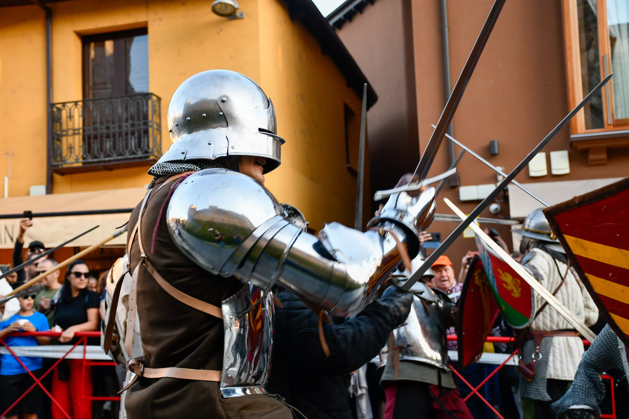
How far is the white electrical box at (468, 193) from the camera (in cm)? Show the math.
Opposite edges: (458, 193), (477, 193)
Actual span ~ 24.1 cm
Span in pixels = 477 - 458 = 19 px
Focal length ~ 610 px
Depth = focal length * actual span / span in pixels = 610 * 24.1 / 19 = 773.7 cm
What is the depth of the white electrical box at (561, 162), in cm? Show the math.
Opposite edges: (559, 150), (559, 174)
Actual span ~ 30.3 cm
Span in pixels = 174 - 150 = 24 px
Depth = focal length * actual span / span in pixels = 610 * 30.3 / 24 = 770.1 cm
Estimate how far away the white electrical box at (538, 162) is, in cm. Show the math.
Opposite edges: (539, 152), (539, 176)
Actual span ~ 30.6 cm
Span in pixels = 176 - 152 = 24 px
Depth = focal length * actual span / span in pixels = 610 * 30.6 / 24 = 777.8 cm
